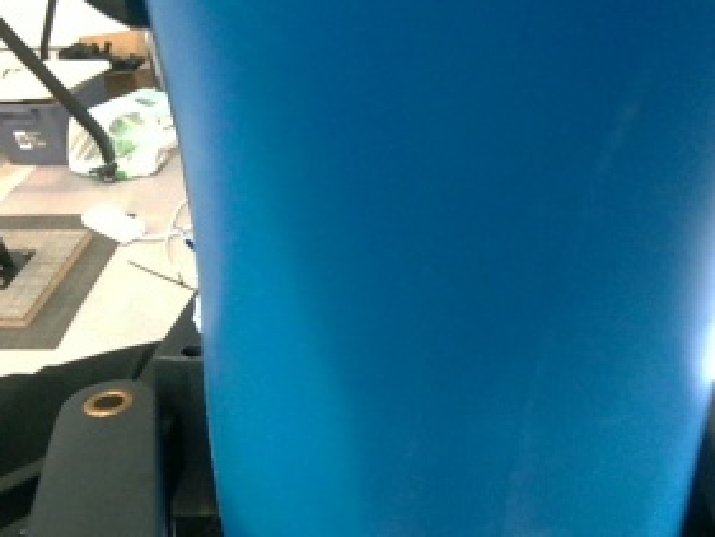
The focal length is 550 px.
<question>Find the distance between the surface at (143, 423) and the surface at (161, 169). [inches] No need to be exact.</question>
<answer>90in</answer>
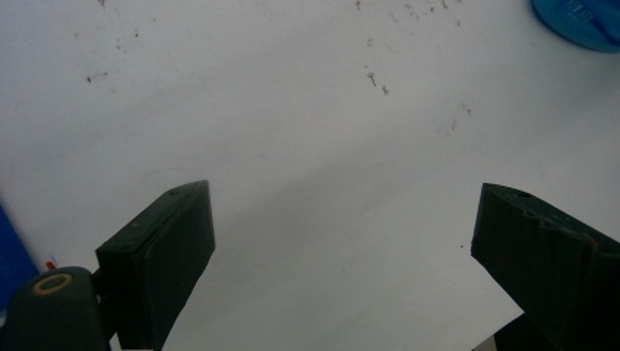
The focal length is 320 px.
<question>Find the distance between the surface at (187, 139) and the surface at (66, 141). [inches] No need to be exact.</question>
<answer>2in</answer>
